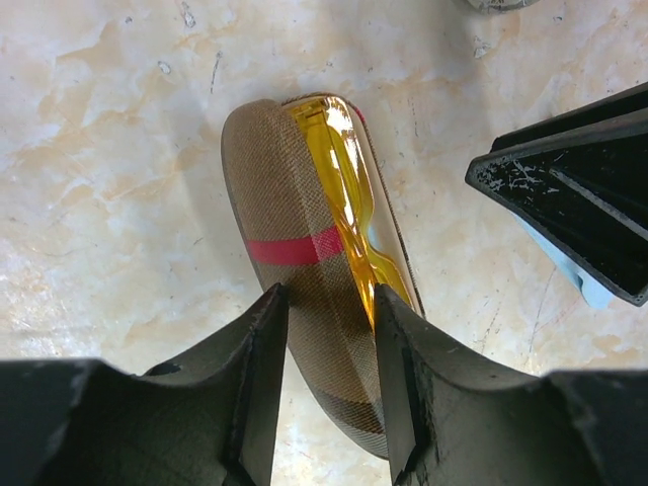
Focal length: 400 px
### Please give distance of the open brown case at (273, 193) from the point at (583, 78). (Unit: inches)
They're about 8.9 in apart.

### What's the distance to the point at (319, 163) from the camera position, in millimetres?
It's about 161 mm away.

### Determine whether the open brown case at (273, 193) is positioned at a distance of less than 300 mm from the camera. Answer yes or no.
Yes

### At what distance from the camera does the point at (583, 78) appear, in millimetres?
Roughly 245 mm from the viewpoint.

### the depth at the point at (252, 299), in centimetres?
About 20.8 cm from the camera.

